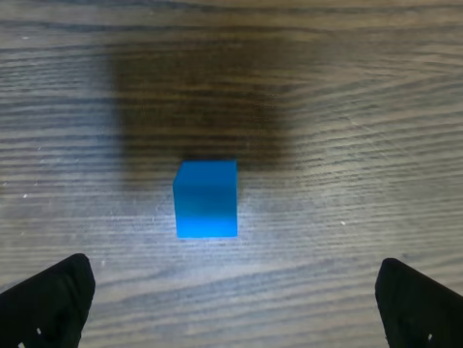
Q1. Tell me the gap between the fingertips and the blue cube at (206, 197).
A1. around 3.6 centimeters

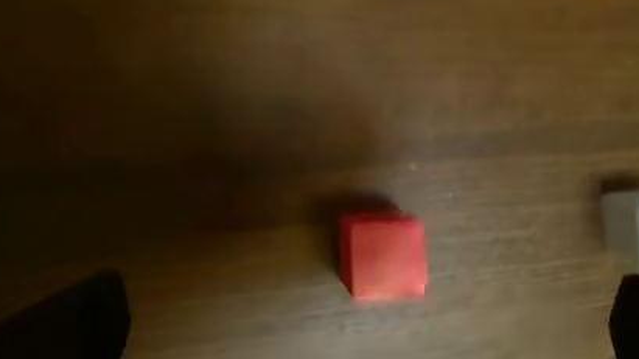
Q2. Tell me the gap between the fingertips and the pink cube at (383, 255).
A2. around 8.1 centimeters

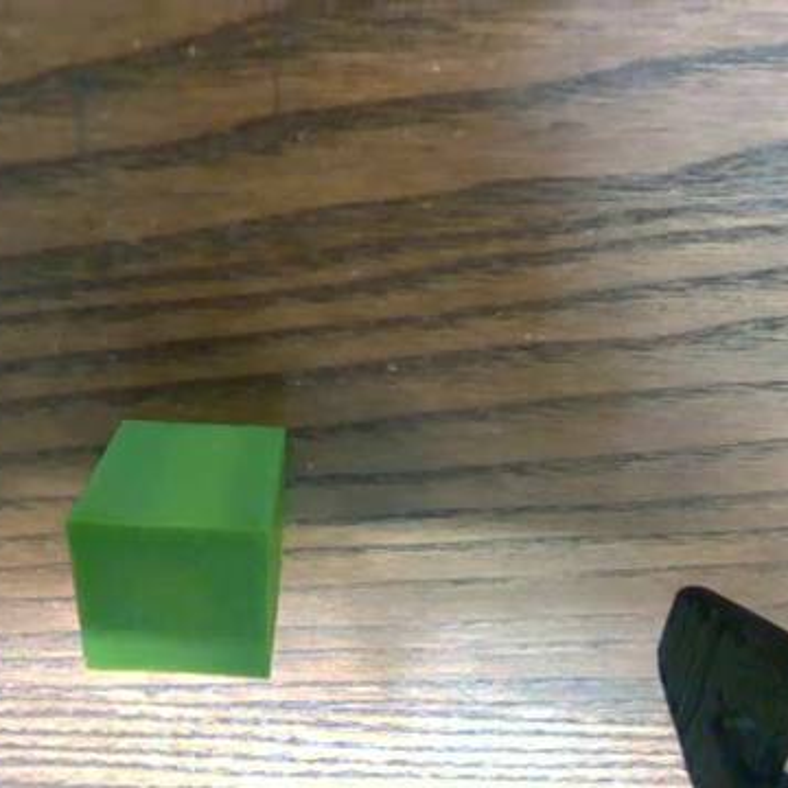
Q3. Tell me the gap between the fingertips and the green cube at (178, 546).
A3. around 2.4 centimeters

